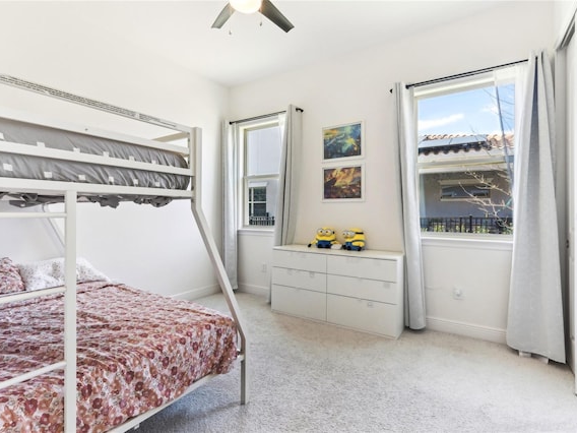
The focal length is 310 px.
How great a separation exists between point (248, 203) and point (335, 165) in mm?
1422

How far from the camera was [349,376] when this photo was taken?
2.10 meters

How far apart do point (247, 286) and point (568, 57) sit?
385cm

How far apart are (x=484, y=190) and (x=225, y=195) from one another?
2.91m

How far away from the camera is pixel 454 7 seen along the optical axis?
2.64 m

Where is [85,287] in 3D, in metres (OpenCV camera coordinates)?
(-1.52, 0.53, 2.33)

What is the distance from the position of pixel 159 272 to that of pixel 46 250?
1.14 m

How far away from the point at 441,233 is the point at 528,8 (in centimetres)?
194

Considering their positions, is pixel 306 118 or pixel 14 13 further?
pixel 306 118

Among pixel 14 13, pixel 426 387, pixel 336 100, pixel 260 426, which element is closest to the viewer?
pixel 260 426

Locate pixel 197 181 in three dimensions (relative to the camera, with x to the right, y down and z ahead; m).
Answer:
(-0.50, -0.19, 1.71)

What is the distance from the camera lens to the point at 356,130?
3.37m

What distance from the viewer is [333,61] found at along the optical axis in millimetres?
3500

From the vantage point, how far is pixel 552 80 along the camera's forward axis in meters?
2.34

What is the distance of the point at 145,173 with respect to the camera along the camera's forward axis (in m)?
1.49

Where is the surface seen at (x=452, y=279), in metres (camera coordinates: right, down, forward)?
(1.49, 0.57, 2.83)

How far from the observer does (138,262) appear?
3.34m

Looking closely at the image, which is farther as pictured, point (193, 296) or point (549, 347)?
point (193, 296)

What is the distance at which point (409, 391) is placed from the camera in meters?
1.92

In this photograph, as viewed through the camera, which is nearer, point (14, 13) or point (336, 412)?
point (336, 412)

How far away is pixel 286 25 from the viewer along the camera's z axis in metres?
2.15

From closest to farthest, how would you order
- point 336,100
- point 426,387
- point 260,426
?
point 260,426 < point 426,387 < point 336,100

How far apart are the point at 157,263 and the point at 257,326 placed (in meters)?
1.40
